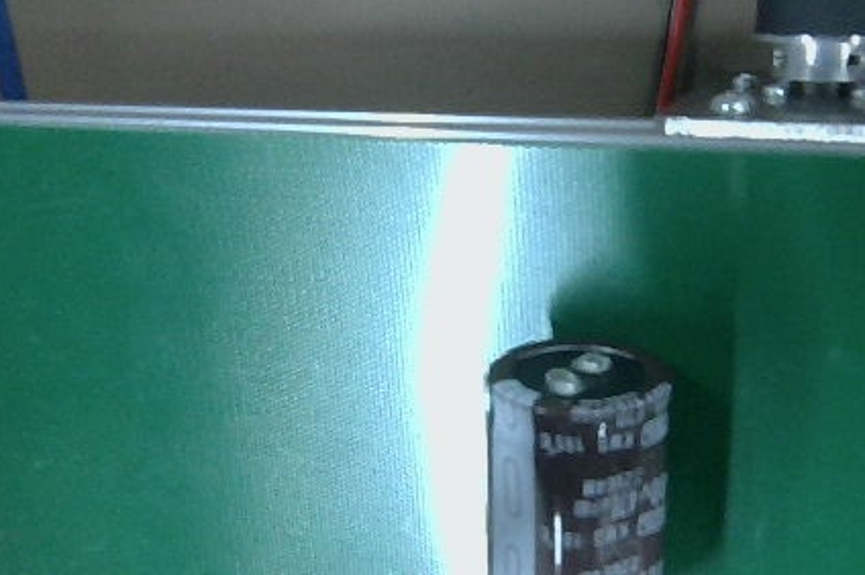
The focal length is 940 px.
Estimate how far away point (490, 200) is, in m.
0.165
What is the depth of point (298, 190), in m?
0.177
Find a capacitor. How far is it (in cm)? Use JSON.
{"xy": [578, 408], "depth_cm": 14.1}
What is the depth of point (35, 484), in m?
0.220
